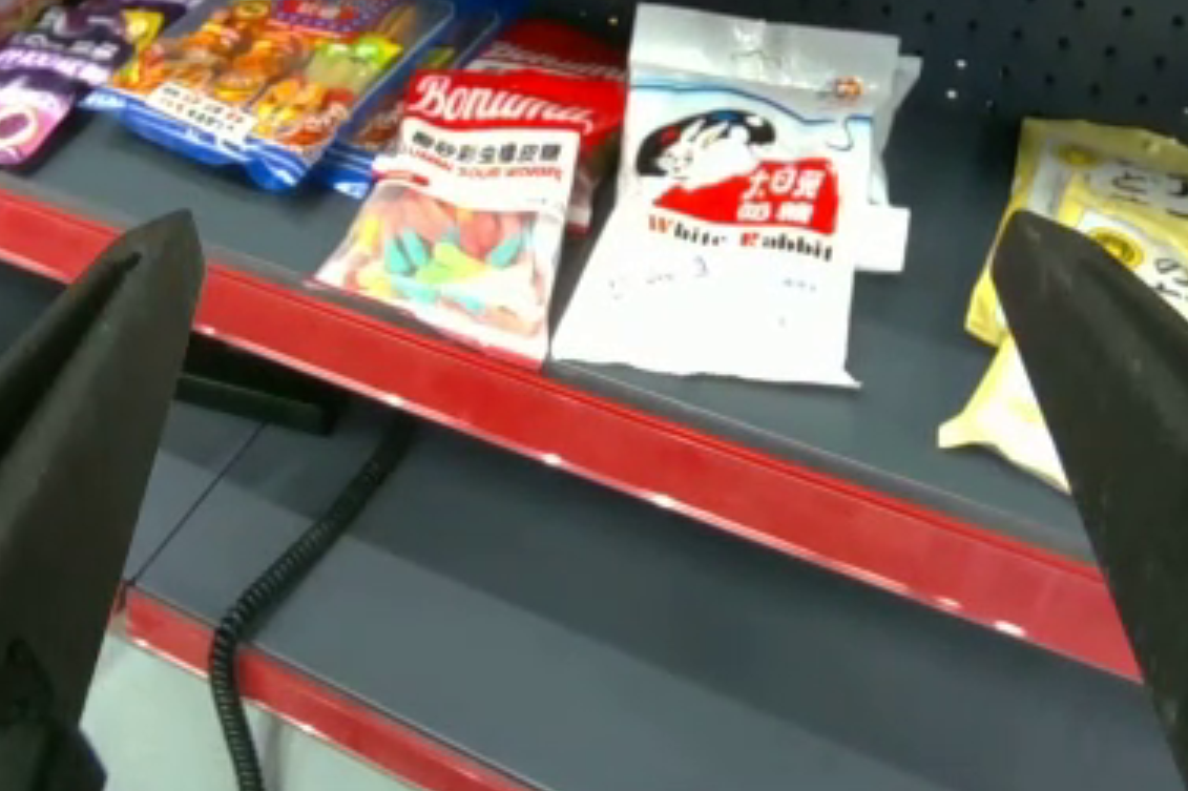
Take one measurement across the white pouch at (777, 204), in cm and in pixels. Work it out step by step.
True size ~ 14.3 cm
Endpoints: (618, 183), (906, 221)
Size in pixels = sqrt((906 - 618)**2 + (221 - 183)**2) = 290 px
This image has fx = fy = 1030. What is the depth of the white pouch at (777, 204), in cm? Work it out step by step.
Depth = focal length * true size / size in pixels = 1030 * 14.3 / 290 = 50.8 cm
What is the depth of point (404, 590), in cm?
86.3
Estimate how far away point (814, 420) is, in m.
0.463
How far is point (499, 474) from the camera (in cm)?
93.1
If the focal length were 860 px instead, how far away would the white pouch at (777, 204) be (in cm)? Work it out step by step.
Depth = focal length * true size / size in pixels = 860 * 14.3 / 290 = 42.4 cm
